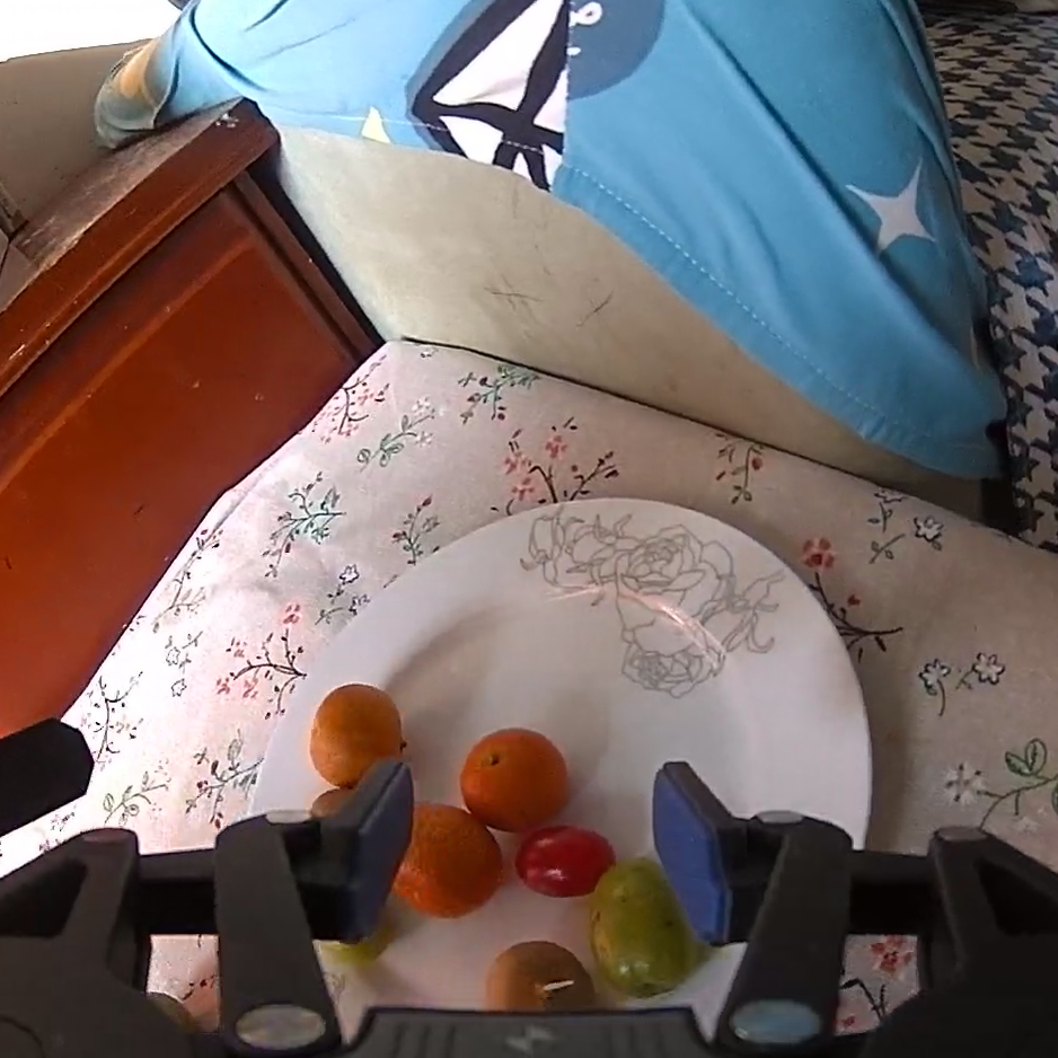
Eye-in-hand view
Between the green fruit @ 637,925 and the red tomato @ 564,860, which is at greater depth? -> the red tomato
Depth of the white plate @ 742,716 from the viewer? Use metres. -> 0.222 m
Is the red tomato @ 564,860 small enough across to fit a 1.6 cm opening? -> no
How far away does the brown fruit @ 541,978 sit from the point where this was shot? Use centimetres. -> 18.2 cm
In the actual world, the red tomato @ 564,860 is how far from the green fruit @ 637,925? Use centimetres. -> 3.3 cm
